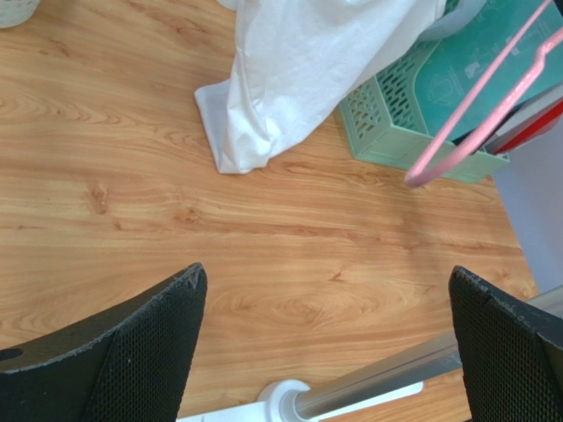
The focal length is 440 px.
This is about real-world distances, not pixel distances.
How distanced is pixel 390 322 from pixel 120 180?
0.366 m

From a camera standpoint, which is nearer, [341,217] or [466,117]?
[341,217]

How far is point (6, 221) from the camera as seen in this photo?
386 millimetres

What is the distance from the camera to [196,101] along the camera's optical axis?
0.549 metres

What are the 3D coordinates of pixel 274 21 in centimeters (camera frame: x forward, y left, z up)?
(38.2, 0.6, 16.5)

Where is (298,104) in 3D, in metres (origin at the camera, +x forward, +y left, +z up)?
(0.526, -0.021, 0.128)

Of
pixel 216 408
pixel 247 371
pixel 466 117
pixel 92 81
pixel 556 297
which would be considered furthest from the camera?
pixel 466 117

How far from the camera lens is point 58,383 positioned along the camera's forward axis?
7.1cm

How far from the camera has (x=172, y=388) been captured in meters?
0.119

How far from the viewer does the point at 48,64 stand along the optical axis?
1.553ft

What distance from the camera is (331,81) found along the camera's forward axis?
518mm

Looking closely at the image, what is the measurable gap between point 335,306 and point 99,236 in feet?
0.891

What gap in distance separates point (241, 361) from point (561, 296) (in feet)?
1.006

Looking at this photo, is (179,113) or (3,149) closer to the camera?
(3,149)

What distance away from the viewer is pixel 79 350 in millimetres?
79

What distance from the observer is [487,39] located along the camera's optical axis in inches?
25.22

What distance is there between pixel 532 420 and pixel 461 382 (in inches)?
22.39

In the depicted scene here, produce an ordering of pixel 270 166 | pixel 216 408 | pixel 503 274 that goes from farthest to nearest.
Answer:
pixel 503 274 > pixel 270 166 > pixel 216 408

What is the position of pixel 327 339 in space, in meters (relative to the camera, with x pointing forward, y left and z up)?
(0.497, -0.054, -0.148)

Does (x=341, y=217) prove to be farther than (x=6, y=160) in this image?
Yes

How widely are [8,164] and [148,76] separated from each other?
192 mm

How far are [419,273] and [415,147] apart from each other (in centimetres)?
19.8

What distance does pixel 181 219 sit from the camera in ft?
1.545
